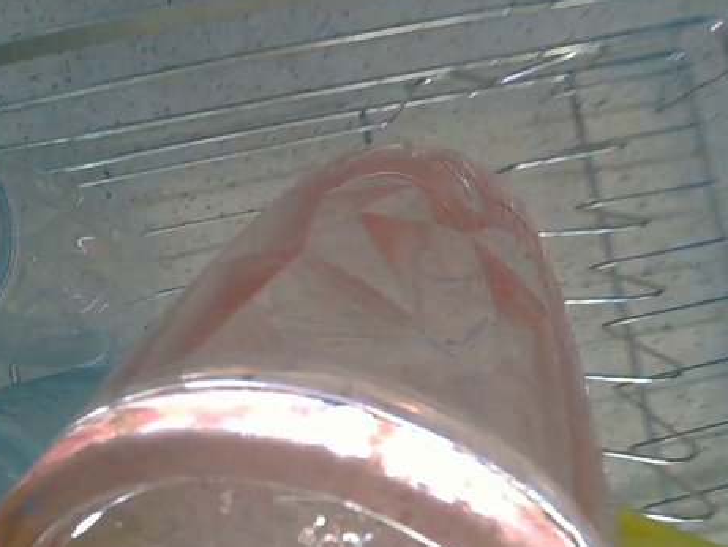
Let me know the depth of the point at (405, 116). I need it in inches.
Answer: about 13.5 inches
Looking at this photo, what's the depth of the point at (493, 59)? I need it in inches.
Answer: about 13.9 inches
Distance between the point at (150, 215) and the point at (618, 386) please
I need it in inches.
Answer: about 10.5 inches
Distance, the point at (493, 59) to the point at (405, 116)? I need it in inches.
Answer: about 2.3 inches
